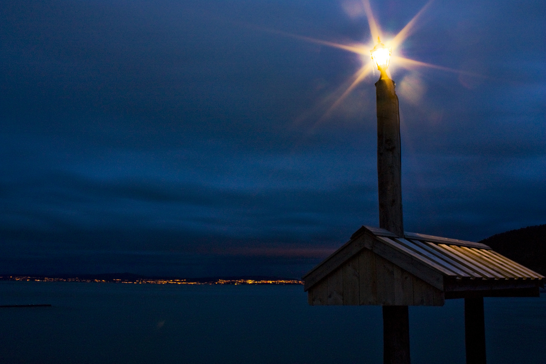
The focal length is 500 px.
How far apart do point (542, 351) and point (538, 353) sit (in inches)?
70.0

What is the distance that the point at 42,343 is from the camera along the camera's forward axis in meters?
53.3

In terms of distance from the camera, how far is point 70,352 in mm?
47688

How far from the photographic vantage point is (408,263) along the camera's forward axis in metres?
6.44

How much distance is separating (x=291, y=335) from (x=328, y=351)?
15.0 m

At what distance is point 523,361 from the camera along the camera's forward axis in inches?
1718

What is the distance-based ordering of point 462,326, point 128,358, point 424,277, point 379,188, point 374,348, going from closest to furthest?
point 424,277 → point 379,188 → point 128,358 → point 374,348 → point 462,326

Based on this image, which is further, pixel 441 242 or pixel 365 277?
pixel 441 242

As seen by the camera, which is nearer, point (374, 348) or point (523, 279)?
point (523, 279)

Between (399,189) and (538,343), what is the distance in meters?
57.1

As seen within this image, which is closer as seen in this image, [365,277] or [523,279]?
[365,277]

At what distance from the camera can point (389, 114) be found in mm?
7828

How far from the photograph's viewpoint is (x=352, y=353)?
49.2 meters

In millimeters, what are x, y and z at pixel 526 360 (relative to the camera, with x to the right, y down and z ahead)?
(22148, 15585, 44094)

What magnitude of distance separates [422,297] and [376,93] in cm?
327

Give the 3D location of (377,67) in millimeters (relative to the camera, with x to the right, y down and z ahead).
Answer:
(1684, -1847, 8125)

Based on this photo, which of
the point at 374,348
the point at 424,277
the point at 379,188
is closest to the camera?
the point at 424,277

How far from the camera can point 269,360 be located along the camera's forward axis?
45688mm

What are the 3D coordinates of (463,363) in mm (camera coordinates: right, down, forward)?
(16473, 15630, 43562)

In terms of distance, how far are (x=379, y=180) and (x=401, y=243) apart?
1.15m

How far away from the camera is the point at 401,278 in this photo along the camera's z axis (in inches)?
258

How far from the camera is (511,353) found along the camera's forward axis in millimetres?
48594

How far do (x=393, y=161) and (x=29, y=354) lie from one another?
4819 cm
